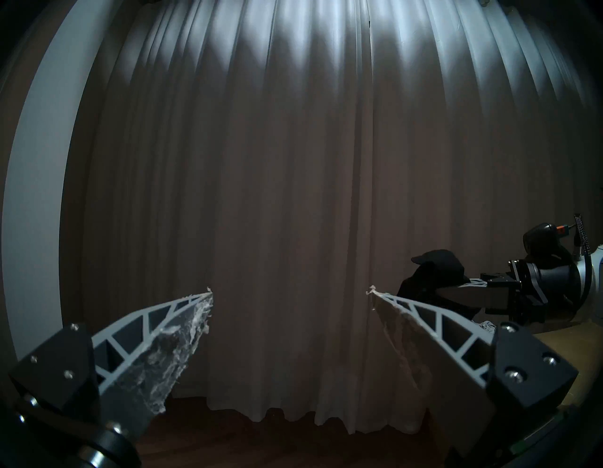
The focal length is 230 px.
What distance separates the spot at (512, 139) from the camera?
Somewhere near 102.1 cm.
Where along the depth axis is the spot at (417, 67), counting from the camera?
The depth is 109.0 cm.
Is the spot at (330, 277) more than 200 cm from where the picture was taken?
No.
